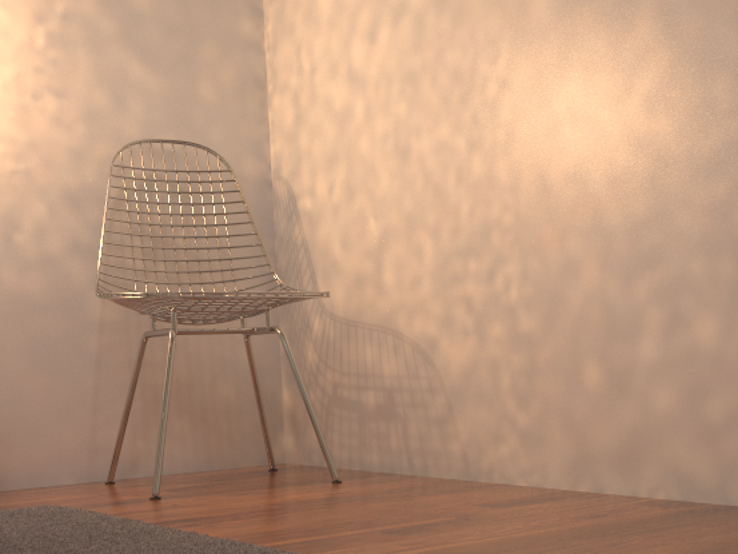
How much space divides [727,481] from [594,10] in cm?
100

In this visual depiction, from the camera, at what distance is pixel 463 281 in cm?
282

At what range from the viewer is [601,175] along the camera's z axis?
2465mm

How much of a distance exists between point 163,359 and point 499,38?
1.27m

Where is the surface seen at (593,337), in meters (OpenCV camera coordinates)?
(0.47, 0.12, 2.47)

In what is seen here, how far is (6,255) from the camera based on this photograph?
3.07m

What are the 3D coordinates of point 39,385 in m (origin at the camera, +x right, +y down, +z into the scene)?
(-0.84, 0.28, 3.09)

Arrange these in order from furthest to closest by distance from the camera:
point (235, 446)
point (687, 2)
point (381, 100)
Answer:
point (235, 446) > point (381, 100) > point (687, 2)

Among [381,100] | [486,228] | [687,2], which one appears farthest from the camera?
[381,100]

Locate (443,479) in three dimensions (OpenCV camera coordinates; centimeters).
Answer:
(18, 49, 284)

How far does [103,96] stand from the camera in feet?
10.7

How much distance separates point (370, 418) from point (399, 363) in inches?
7.9

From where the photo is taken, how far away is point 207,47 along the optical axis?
11.3 feet

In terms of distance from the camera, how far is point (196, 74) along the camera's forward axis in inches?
135

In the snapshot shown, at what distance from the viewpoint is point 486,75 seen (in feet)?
9.08

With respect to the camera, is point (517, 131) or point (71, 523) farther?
point (517, 131)

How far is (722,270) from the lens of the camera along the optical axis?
7.22ft

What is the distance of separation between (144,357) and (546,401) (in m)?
1.21

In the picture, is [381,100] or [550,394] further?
[381,100]

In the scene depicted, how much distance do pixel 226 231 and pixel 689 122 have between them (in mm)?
1545

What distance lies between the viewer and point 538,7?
2632 mm

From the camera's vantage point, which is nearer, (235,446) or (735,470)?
(735,470)

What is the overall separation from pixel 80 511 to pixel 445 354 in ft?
3.20
